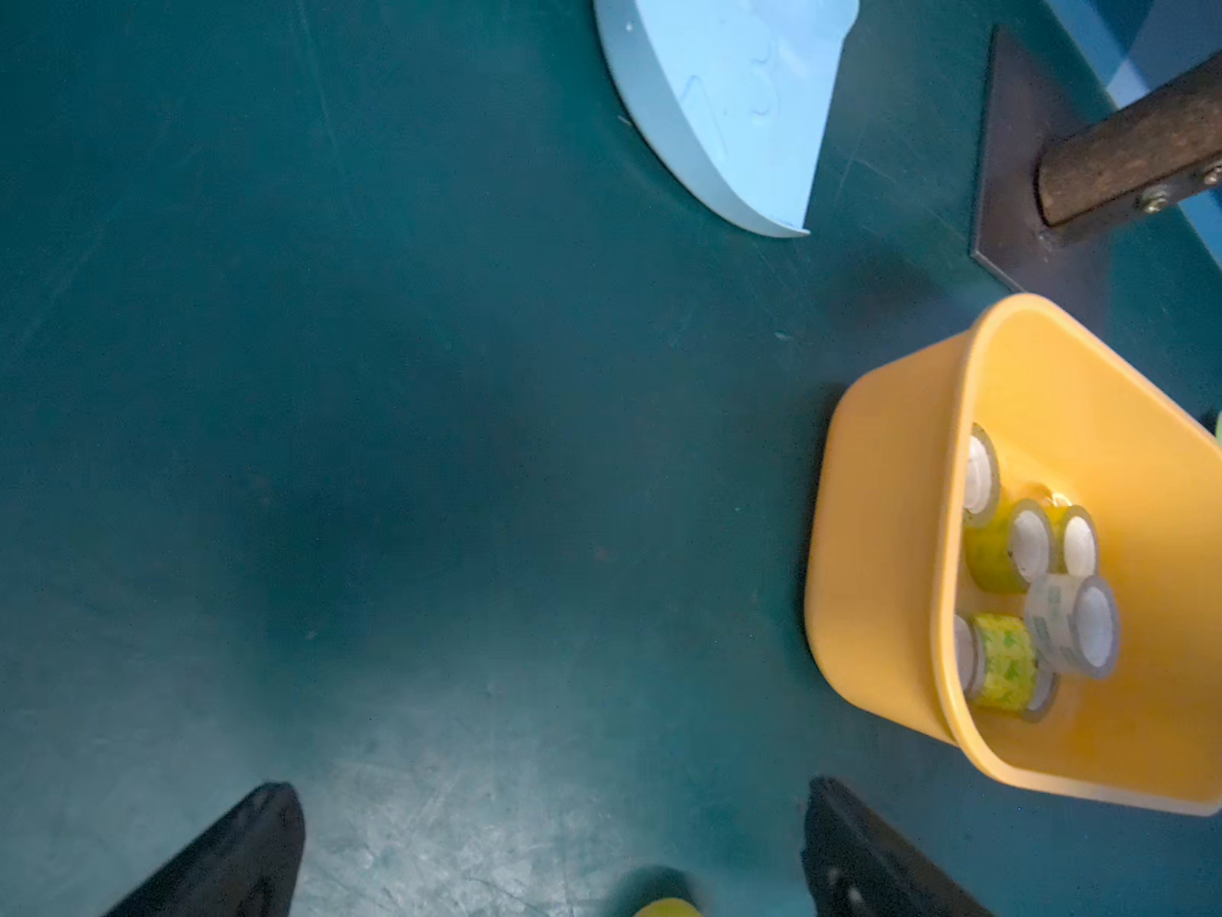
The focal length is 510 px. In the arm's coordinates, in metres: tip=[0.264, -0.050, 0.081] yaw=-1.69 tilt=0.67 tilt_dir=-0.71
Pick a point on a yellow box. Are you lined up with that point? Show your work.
Yellow box: pixel (1139, 737)
Spot straight below the gripper: (462, 682)
Error right in the picture: about 0.331 m
Error up in the picture: about -0.053 m
Picture right, in the arm's axes = (cos(yaw), sin(yaw)) = (cos(-1.69), sin(-1.69)) = (-0.119, -0.993)
Picture up, in the arm's axes = (-sin(yaw), cos(yaw)) = (0.993, -0.119)
Move = error right * picture right + error up * picture up = 0.331 * (-0.119, -0.993) + (-0.053) * (0.993, -0.119) = (-0.092, -0.322) m
Goal = tip + move = (0.264, -0.050) + (-0.092, -0.322) = (0.172, -0.372) m
Distance to move = sqrt((-0.092)^2 + (-0.322)^2) = 0.335 m
Lined up (within 0.02 m)? 0.335 >= 0.02, so no
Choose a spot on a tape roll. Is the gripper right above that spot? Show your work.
Tape roll: pixel (1074, 619)
Spot straight below the gripper: (462, 682)
Error right in the picture: about 0.266 m
Error up in the picture: about 0.006 m
Picture right, in the arm's axes = (cos(yaw), sin(yaw)) = (cos(-1.69), sin(-1.69)) = (-0.119, -0.993)
Picture up, in the arm's axes = (-sin(yaw), cos(yaw)) = (0.993, -0.119)
Move = error right * picture right + error up * picture up = 0.266 * (-0.119, -0.993) + 0.006 * (0.993, -0.119) = (-0.026, -0.265) m
Goal = tip + move = (0.264, -0.050) + (-0.026, -0.265) = (0.238, -0.315) m
Distance to move = sqrt((-0.026)^2 + (-0.265)^2) = 0.266 m
Lined up (within 0.02 m)? 0.266 >= 0.02, so no
